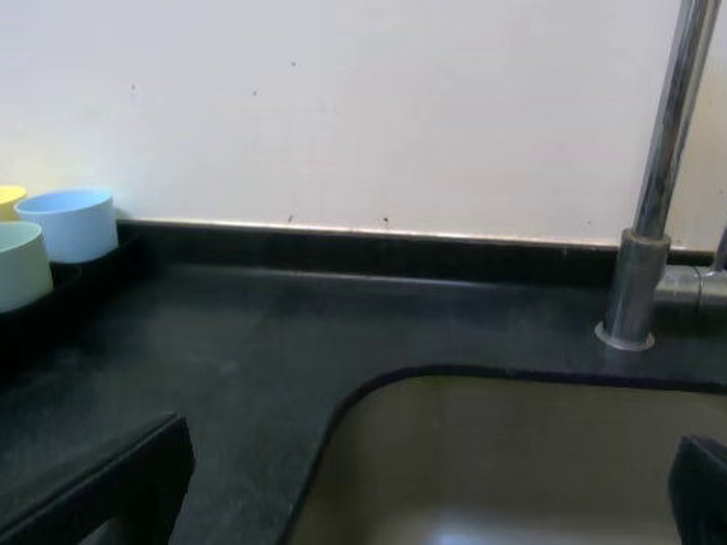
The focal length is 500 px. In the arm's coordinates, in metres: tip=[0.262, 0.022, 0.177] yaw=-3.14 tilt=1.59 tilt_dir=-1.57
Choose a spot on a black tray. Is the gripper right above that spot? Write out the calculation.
Black tray: at (3, 339)
Where the gripper would land: below the image
Error right in the image ≈ -0.323 m
Error up in the image ≈ 0.224 m
Image right, in the arm's axes = (cos(yaw), sin(yaw)) = (cos(-3.14), sin(-3.14)) = (-1.000, -0.002)
Image up, in the arm's axes = (-sin(yaw), cos(yaw)) = (0.002, -1.000)
Move = error right × image right + error up × image up = -0.323 × (-1.000, -0.002) + 0.224 × (0.002, -1.000) = (0.323, -0.223) m
New position = tip + move = (0.262, 0.022) + (0.323, -0.223) = (0.585, -0.201) m
Length of the move = √(0.323² + (-0.223)²) = 0.393 m
Lined up (within 0.02 m)? 0.393 ≥ 0.02, so no
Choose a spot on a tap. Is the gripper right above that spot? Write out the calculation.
Tap: at (650, 282)
Where the gripper would land: below the image
Error right in the image ≈ 0.169 m
Error up in the image ≈ 0.280 m
Image right, in the arm's axes = (cos(yaw), sin(yaw)) = (cos(-3.14), sin(-3.14)) = (-1.000, -0.002)
Image up, in the arm's axes = (-sin(yaw), cos(yaw)) = (0.002, -1.000)
Move = error right × image right + error up × image up = 0.169 × (-1.000, -0.002) + 0.280 × (0.002, -1.000) = (-0.168, -0.280) m
New position = tip + move = (0.262, 0.022) + (-0.168, -0.280) = (0.094, -0.258) m
Length of the move = √((-0.168)² + (-0.280)²) = 0.327 m
Lined up (within 0.02 m)? 0.327 ≥ 0.02, so no
